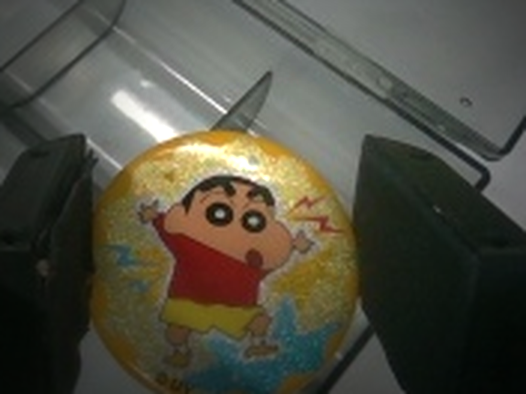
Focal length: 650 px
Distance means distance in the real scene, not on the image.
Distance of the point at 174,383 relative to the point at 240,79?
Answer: Roughly 13.9 cm
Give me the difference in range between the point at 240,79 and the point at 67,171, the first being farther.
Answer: Roughly 12.2 cm
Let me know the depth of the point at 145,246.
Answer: Roughly 8.7 cm
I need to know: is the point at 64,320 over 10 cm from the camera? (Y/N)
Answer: N
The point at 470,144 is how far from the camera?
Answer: Roughly 16.8 cm
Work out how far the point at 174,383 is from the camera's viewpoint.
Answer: Roughly 8.4 cm
